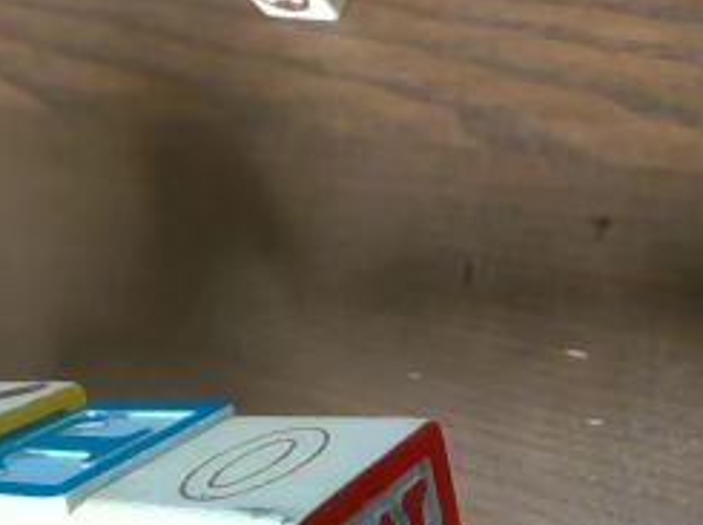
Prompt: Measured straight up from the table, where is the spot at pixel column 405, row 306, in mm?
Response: 0

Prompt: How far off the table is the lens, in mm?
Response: 230

